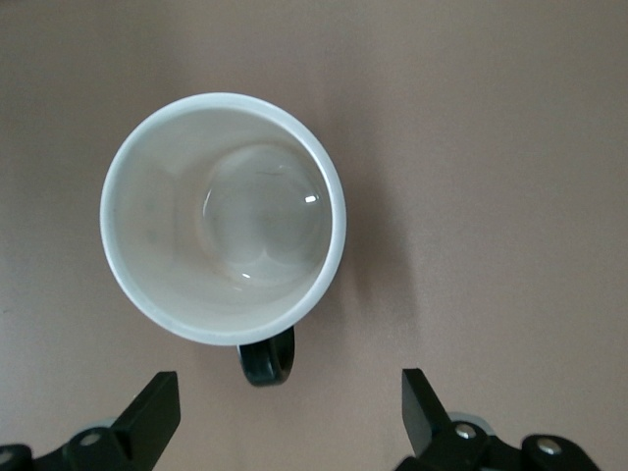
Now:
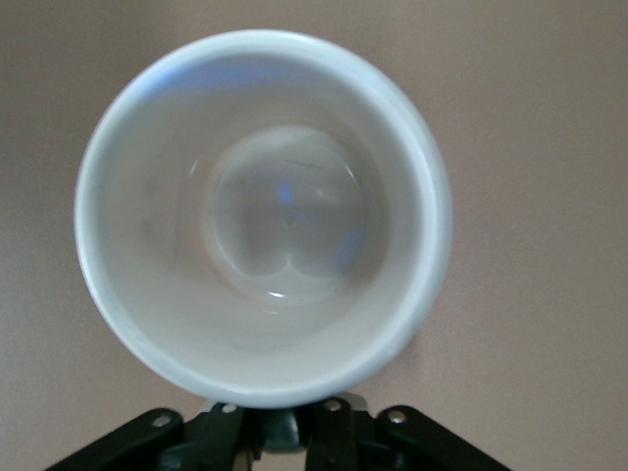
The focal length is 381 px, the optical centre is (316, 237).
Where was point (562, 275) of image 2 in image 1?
[480, 250]
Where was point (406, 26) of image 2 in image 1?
[343, 61]
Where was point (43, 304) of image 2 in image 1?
[73, 300]
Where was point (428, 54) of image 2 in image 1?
[362, 83]
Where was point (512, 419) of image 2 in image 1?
[449, 367]
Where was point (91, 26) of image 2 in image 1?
[96, 77]
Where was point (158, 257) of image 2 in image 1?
[160, 255]
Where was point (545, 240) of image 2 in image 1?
[464, 224]
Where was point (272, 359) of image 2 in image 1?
[245, 321]
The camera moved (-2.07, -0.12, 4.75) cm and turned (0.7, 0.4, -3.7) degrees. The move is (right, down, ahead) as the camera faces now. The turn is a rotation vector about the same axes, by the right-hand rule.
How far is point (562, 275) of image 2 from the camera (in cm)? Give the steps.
Same point in image 1: (480, 250)
Lens distortion: small
With the camera's turn undone = (480, 250) rotated by (-0.7, -0.4, 3.7) degrees = (476, 265)
Parallax in x = 476 - 562 = -86 px
Pixels from centre = 476 - 316 = 160 px
Depth = (focal length × move right - pixels from centre × move ahead) / parallax = (381 × (-2.07) - 160 × 4.75) / (-86) = (-788.67 - 760) / (-86) = -1548.67 / (-86) = 18.0 cm
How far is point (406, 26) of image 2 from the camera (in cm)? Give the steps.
Same point in image 1: (343, 61)
Lens distortion: small
With the camera's turn undone = (343, 61) rotated by (-0.7, -0.4, 3.7) degrees = (351, 69)
Parallax in x = 351 - 406 = -55 px
Pixels from centre = 351 - 316 = 35 px
Depth = (focal length × move right - pixels from centre × move ahead) / parallax = (381 × (-2.07) - 35 × 4.75) / (-55) = (-788.67 - 166.25) / (-55) = -954.92 / (-55) = 17.4 cm
